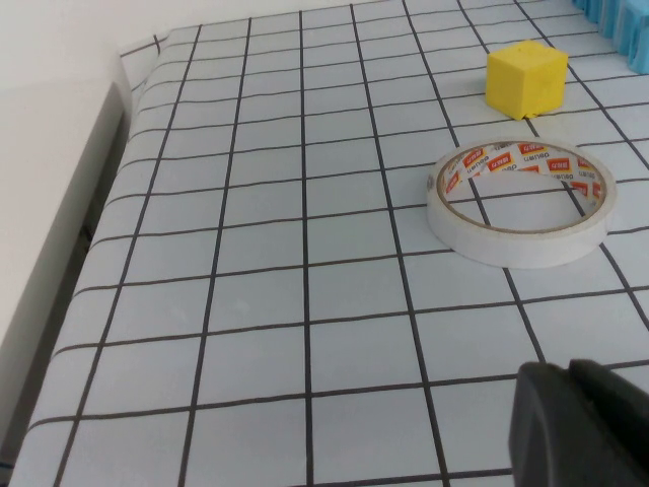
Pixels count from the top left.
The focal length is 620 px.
what depth is the surface at <236, 49> at
[A] 23.3 inches [B] 10.9 inches
A
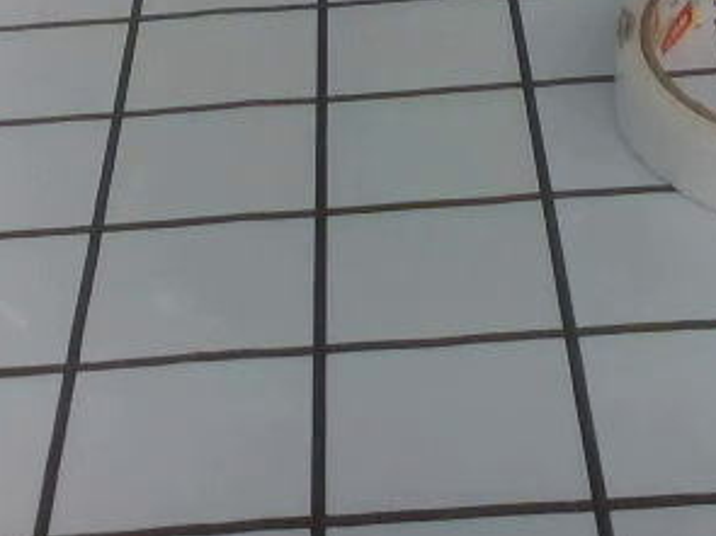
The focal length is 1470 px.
what depth is the surface at <675, 348> at
[A] 8.1 inches [B] 11.7 inches
B
